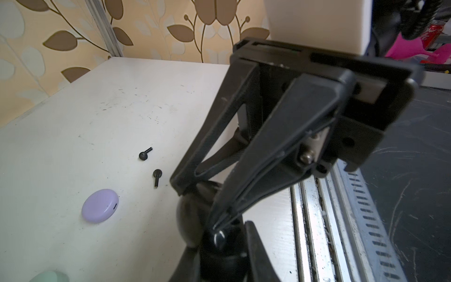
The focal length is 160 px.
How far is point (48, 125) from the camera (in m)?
0.404
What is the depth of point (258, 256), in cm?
6.2
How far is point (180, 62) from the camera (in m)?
0.630
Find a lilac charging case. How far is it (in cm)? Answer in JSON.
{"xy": [99, 208], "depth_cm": 24.4}
